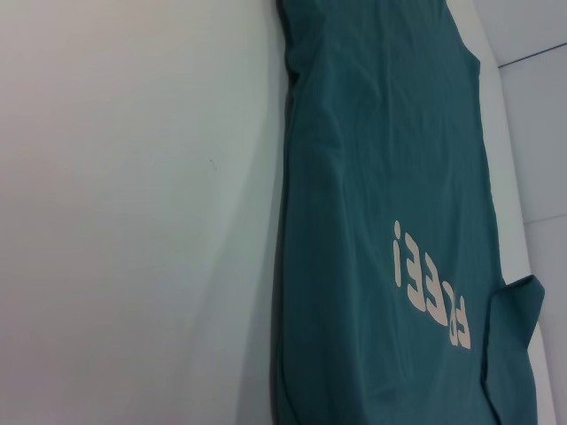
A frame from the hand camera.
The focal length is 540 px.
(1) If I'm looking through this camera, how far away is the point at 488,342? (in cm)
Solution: About 52.4cm
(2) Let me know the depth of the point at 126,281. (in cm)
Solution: About 16.1cm
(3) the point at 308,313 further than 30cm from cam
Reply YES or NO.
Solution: NO
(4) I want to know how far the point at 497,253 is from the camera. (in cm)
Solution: About 64.4cm
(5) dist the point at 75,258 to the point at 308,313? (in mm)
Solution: About 107mm
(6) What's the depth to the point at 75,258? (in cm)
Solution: About 14.8cm
